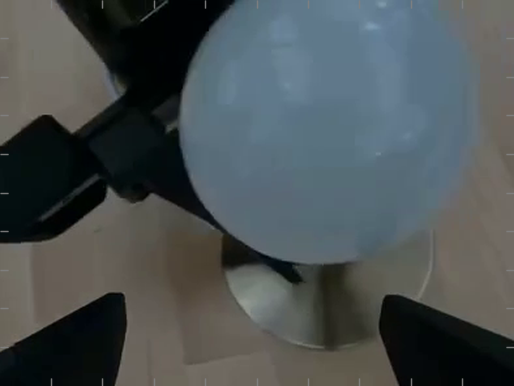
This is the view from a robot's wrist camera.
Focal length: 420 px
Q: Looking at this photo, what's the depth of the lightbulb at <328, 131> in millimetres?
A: 84 mm
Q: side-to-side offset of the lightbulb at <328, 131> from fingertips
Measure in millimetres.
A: 13 mm right
